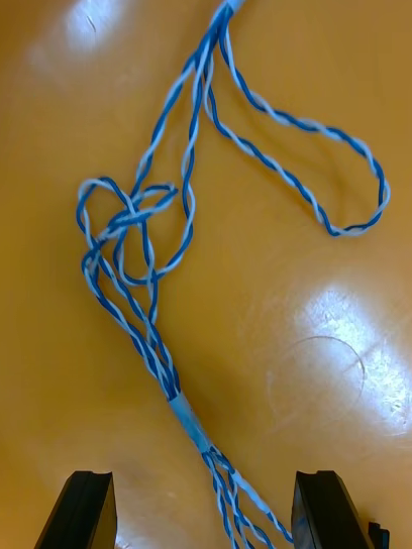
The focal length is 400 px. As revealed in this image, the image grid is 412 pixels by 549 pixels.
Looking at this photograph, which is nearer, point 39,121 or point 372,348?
point 39,121

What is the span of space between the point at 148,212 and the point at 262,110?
0.134 feet

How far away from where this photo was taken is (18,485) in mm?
122

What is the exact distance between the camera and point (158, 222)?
11.1 centimetres

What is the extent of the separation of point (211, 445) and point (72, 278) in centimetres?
6.7

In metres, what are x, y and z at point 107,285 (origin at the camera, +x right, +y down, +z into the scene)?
(-0.028, 0.003, 0.113)

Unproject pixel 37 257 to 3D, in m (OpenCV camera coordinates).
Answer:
(-0.046, -0.005, 0.109)

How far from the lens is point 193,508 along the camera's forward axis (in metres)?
0.130

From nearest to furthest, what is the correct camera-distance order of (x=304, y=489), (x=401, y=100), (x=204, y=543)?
(x=304, y=489) → (x=401, y=100) → (x=204, y=543)

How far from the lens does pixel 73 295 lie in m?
0.112

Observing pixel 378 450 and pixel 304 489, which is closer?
pixel 304 489

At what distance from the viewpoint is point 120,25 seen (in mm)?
102

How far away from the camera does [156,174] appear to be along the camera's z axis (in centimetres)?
10.9

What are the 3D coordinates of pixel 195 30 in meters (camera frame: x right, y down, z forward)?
(-0.003, -0.062, 0.104)

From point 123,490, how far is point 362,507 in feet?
0.277

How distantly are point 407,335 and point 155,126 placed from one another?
0.100m

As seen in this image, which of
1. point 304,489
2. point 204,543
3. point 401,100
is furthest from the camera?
point 204,543

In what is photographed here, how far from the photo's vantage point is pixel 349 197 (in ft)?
0.378

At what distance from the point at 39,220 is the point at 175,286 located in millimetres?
41

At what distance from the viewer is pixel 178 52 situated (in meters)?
0.104

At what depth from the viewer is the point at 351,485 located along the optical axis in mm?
136

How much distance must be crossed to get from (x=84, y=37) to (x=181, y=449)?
0.395 feet

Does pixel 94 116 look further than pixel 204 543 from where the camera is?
No
